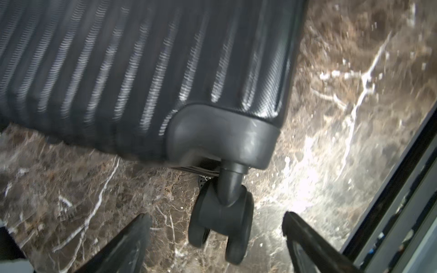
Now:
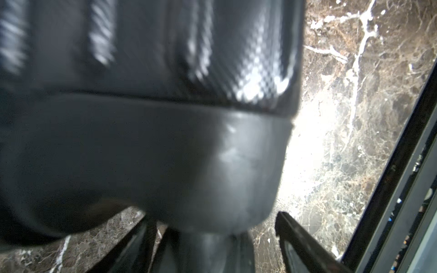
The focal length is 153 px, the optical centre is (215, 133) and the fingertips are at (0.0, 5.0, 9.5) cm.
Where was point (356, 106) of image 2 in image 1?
[350, 146]
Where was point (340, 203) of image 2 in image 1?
[328, 225]
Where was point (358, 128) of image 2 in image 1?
[351, 164]
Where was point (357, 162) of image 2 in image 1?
[346, 193]
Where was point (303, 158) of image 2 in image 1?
[300, 180]
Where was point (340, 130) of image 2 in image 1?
[335, 163]
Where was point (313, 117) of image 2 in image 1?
[313, 148]
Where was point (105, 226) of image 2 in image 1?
[129, 202]
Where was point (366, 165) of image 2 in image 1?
[355, 197]
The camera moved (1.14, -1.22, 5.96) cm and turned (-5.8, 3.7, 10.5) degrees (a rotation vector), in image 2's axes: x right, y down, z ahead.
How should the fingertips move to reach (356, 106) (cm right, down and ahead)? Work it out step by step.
In image 1: (350, 146)
Lens distortion: small
With the camera's turn undone = (350, 146) rotated by (5.8, -3.7, -10.5) degrees = (333, 108)
Parallax in x = 333 - 356 = -23 px
Pixels from centre = 333 - 215 = 118 px
Depth = (focal length * move right - pixels from centre * move ahead) / parallax = (153 * 1.14 - 118 * 5.96) / (-23) = (174.42 - 703.28) / (-23) = -528.86 / (-23) = 23.0 cm
Right of the camera ~ 21.2 cm
Down from the camera ~ -3.7 cm
Offset = (right, down, depth) - fingertips = (21.2, -3.7, 23.0) - (0.0, 5.0, 9.5) = (21.2, -8.7, 13.5) cm
If I closed now, would that point be between the fingertips? no
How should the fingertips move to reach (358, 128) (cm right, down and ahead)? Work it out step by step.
In image 1: (351, 164)
Lens distortion: small
With the camera's turn undone = (351, 164) rotated by (5.8, -3.7, -10.5) degrees = (335, 124)
Parallax in x = 335 - 358 = -23 px
Pixels from centre = 335 - 215 = 120 px
Depth = (focal length * move right - pixels from centre * move ahead) / parallax = (153 * 1.14 - 120 * 5.96) / (-23) = (174.42 - 715.2) / (-23) = -540.78 / (-23) = 23.5 cm
Right of the camera ~ 22.1 cm
Down from the camera ~ -0.6 cm
Offset = (right, down, depth) - fingertips = (22.1, -0.6, 23.5) - (0.0, 5.0, 9.5) = (22.1, -5.6, 14.0) cm
If I closed now, would that point be between the fingertips? no
